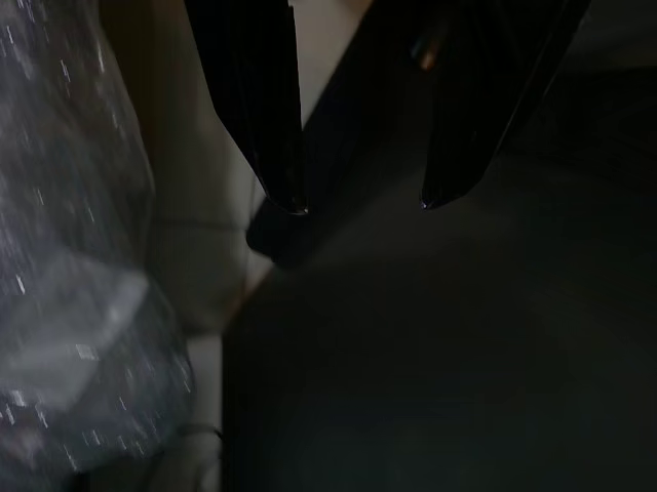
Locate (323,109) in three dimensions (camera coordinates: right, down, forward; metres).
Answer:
(-0.006, -0.275, 0.768)

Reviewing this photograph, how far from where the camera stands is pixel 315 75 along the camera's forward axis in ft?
2.429

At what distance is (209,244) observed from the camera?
840 millimetres

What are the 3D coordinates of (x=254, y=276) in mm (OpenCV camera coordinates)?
(-161, 48, 897)

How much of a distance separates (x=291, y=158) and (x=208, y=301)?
84.6cm

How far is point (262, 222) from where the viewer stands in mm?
852

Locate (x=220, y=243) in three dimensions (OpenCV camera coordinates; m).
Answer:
(-0.222, -0.023, 0.844)

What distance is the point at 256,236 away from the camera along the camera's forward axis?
86.2cm

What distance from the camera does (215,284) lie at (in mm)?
875

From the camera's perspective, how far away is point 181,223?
0.813 m

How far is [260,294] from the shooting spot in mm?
900

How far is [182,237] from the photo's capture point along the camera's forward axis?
0.823 meters

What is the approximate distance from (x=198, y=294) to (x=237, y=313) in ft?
0.314

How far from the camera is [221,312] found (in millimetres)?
909
